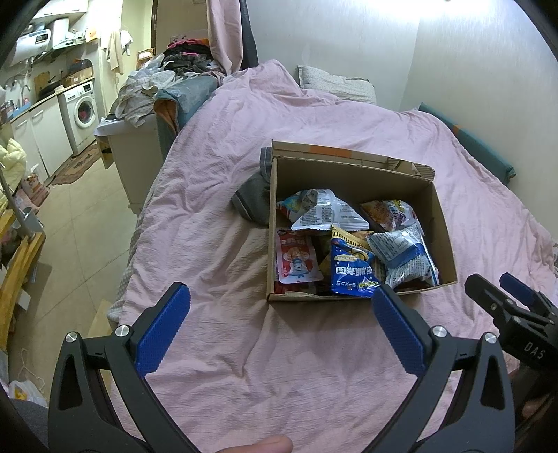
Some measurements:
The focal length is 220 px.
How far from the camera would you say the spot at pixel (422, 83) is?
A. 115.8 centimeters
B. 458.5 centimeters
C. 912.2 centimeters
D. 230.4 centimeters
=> A.
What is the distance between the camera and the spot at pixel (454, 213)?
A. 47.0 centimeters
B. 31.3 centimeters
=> A.
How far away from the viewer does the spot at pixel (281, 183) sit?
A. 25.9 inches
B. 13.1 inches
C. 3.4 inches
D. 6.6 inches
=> B.
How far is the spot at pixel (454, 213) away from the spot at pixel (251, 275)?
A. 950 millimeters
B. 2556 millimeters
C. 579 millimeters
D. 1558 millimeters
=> C.
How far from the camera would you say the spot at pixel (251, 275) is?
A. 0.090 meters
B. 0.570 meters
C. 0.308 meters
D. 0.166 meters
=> C.
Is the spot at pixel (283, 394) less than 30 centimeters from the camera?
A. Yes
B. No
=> A.
